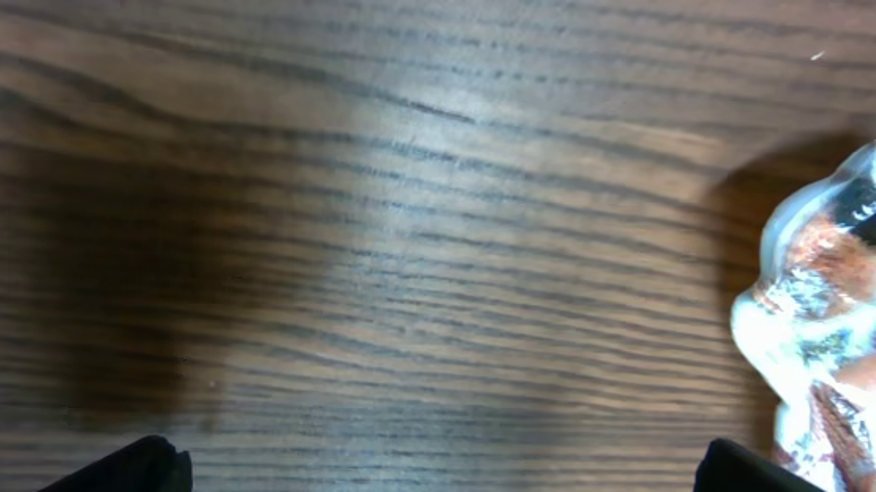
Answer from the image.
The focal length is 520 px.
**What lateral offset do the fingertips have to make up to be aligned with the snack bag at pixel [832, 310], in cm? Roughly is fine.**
10 cm to the right

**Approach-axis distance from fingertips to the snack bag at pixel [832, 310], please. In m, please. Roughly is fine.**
roughly 0.04 m

